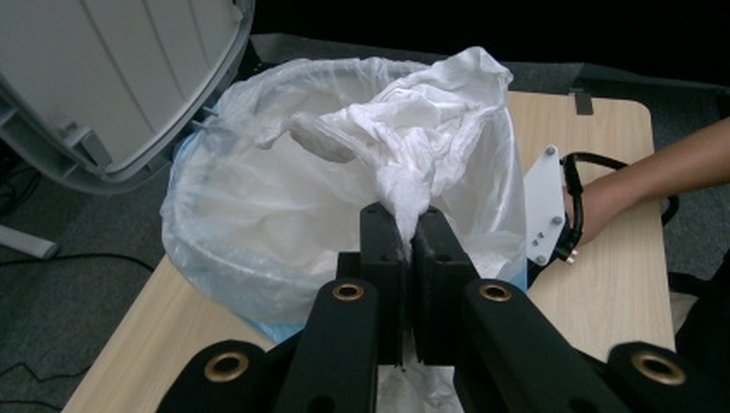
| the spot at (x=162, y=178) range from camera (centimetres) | 157.1 |
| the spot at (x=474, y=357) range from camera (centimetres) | 7.3 |
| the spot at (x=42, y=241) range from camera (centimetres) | 143.3 |
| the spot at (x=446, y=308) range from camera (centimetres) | 8.0 |
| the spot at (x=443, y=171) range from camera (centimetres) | 13.1 |
